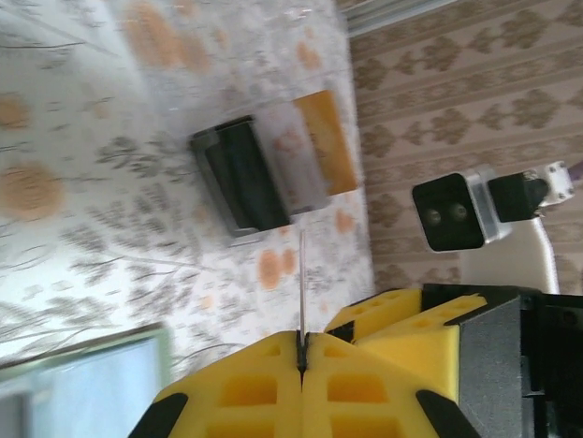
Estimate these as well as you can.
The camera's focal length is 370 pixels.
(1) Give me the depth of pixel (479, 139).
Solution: 64.1 cm.
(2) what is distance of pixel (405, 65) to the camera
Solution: 71.2 cm.
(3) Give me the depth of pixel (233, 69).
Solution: 34.2 cm.
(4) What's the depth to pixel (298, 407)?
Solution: 5.9 cm.
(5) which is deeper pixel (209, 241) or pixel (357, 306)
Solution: Pixel (209, 241).
